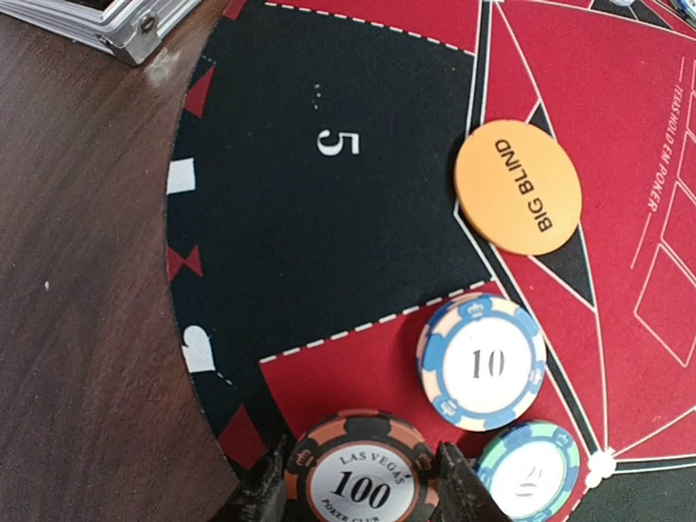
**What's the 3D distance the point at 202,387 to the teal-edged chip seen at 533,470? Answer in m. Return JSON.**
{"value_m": 0.108}

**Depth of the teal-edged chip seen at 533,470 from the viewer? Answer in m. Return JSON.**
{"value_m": 0.096}

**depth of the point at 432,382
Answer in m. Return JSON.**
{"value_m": 0.098}

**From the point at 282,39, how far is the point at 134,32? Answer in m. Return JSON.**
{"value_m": 0.060}

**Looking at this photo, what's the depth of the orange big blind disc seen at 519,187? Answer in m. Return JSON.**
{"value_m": 0.112}

